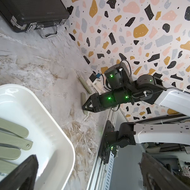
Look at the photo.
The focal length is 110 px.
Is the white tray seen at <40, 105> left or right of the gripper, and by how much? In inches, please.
Left by 4.6 inches.

